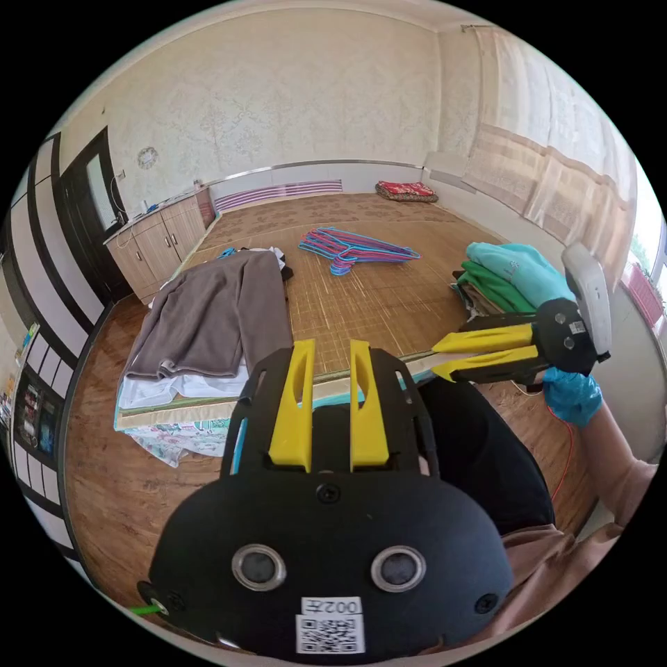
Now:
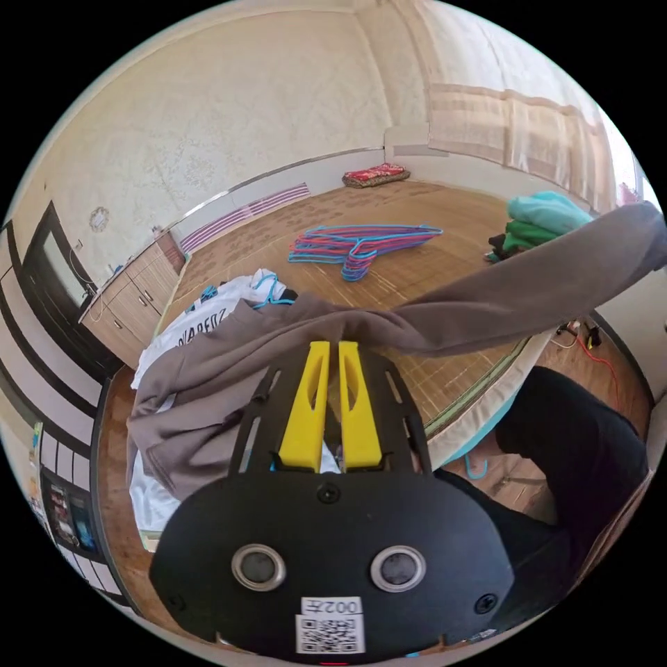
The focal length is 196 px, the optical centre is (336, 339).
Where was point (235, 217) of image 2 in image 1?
[270, 193]
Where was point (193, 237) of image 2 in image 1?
[228, 200]
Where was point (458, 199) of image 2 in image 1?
[465, 235]
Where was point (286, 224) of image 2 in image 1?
[310, 213]
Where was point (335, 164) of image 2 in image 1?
[373, 171]
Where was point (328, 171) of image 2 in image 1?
[365, 176]
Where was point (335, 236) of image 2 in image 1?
[335, 238]
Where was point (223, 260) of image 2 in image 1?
[248, 229]
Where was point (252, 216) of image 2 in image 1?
[285, 196]
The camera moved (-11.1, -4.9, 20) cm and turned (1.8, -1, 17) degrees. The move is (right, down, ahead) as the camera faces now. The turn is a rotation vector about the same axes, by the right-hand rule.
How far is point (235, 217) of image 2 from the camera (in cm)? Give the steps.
Same point in image 1: (270, 193)
Lens distortion: too large to triangulate
Depth by eye ≈ 160.2 cm
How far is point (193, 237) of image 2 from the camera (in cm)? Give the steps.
Same point in image 1: (228, 200)
Lens distortion: too large to triangulate
Depth by eye ≈ 151.9 cm
